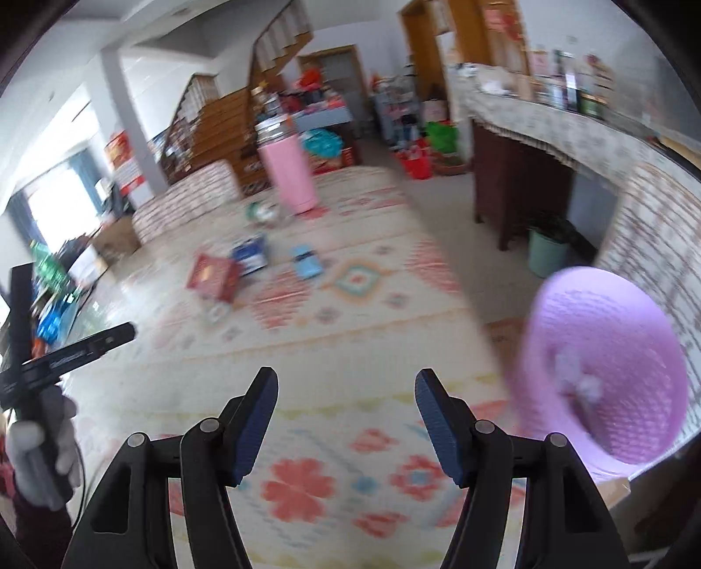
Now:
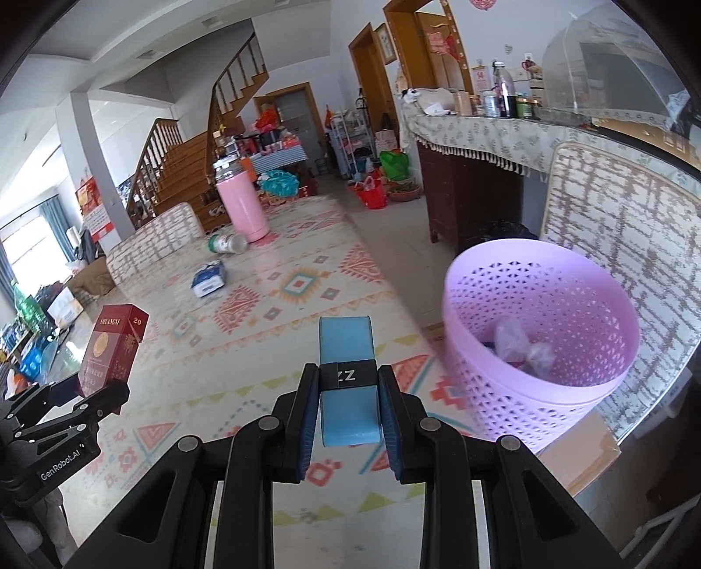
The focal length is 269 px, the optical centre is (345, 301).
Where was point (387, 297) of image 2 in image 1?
[464, 317]
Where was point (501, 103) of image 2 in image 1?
[565, 95]
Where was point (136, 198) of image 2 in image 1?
[169, 151]
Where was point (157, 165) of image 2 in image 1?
[192, 119]
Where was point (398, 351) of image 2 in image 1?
[479, 391]
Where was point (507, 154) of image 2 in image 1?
[569, 149]
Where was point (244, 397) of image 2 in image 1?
[291, 422]
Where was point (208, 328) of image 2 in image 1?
[247, 321]
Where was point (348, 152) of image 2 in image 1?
[393, 118]
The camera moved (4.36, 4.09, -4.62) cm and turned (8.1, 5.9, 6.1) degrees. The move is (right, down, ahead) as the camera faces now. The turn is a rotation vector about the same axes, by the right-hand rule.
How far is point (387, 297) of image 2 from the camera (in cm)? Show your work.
Same point in image 1: (464, 317)
Lens distortion: too large to triangulate
Estimated depth ≈ 28.1 cm
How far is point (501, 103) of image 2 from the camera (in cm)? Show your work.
Same point in image 1: (565, 95)
Lens distortion: too large to triangulate
Estimated depth ≈ 70.5 cm
